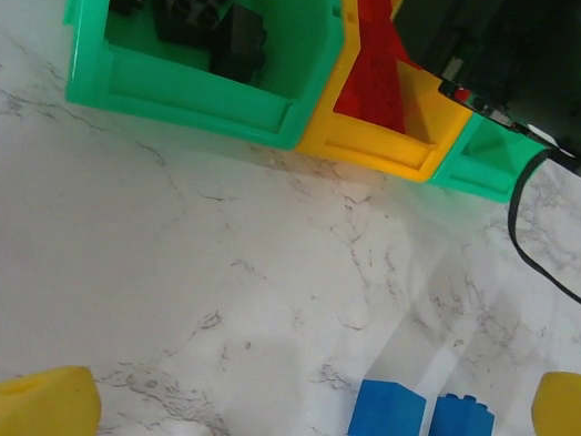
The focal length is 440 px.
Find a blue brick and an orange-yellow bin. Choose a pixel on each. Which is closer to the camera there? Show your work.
Blue brick: pixel (385, 425), depth ~ 26.4 cm
Orange-yellow bin: pixel (435, 120), depth ~ 31.5 cm
Compare the depths: 26.4 < 31.5
Closer: blue brick
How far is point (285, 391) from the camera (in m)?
0.26
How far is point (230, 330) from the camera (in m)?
0.25
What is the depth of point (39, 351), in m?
0.19
